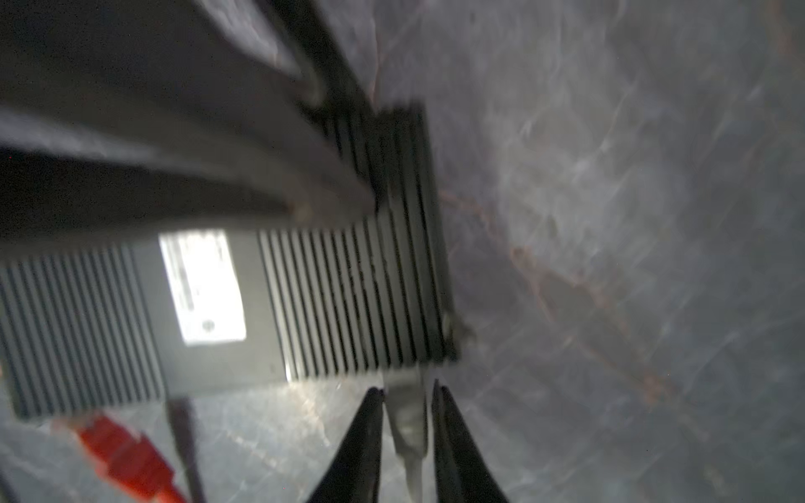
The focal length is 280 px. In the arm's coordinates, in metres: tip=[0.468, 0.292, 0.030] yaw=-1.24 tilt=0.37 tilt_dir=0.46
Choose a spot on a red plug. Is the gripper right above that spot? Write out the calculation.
Red plug: at (126, 453)
Where the gripper would land: (403, 403)
Gap right in the picture: about -0.100 m
Gap up in the picture: about -0.022 m
Picture right, in the arm's axes = (cos(yaw), sin(yaw)) = (cos(-1.24), sin(-1.24)) = (0.325, -0.946)
Picture up, in the arm's axes = (-sin(yaw), cos(yaw)) = (0.946, 0.325)
Move = gap right * picture right + gap up * picture up = -0.100 * (0.325, -0.946) + (-0.022) * (0.946, 0.325) = (-0.053, 0.087) m
Target = tip + move = (0.468, 0.292) + (-0.053, 0.087) = (0.415, 0.379) m
Distance to move = sqrt((-0.053)^2 + 0.087^2) = 0.102 m
Lined up (within 0.02 m)? 0.102 >= 0.02, so no
